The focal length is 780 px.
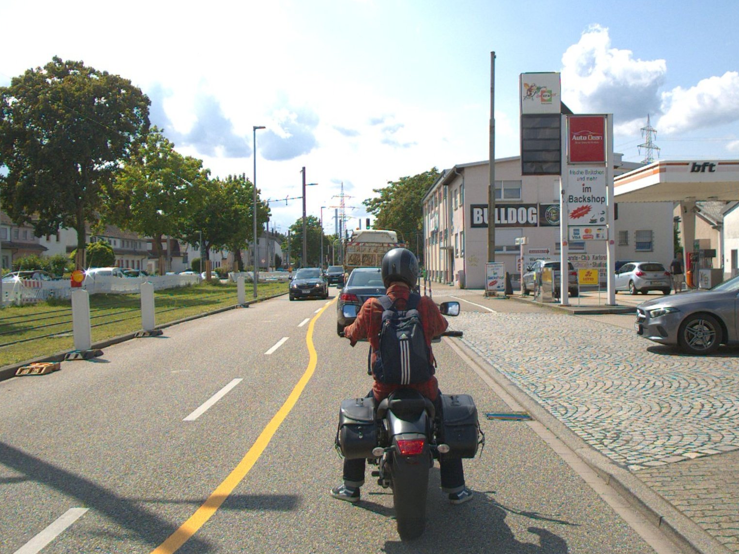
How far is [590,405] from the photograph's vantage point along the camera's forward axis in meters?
8.56

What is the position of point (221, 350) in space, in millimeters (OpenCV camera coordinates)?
(-2763, 1316, 14760)

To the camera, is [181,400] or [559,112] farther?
[559,112]

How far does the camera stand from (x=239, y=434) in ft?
24.0

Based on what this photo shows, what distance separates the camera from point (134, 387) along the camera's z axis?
10.5m

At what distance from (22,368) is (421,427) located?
977 centimetres

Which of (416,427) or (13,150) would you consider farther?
(13,150)

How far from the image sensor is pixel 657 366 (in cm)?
1112

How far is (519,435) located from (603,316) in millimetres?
15351

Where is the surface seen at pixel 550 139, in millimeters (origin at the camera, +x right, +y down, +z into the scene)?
(5976, -4329, 25486)

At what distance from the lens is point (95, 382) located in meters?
11.1

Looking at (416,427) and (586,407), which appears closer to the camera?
(416,427)

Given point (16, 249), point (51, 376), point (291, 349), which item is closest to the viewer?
point (51, 376)

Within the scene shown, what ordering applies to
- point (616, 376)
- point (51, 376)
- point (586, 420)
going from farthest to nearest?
point (51, 376)
point (616, 376)
point (586, 420)

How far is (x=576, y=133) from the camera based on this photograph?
2538cm

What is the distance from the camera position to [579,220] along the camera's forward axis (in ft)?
83.7

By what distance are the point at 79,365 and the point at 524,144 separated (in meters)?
16.5

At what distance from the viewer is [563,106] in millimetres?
25487

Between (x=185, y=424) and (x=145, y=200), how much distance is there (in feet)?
161

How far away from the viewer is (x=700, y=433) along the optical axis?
6.90m

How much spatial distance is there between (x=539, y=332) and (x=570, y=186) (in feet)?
31.5

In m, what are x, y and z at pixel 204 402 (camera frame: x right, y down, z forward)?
(-1.90, 1.38, 9.11)

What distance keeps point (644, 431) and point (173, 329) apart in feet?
50.1
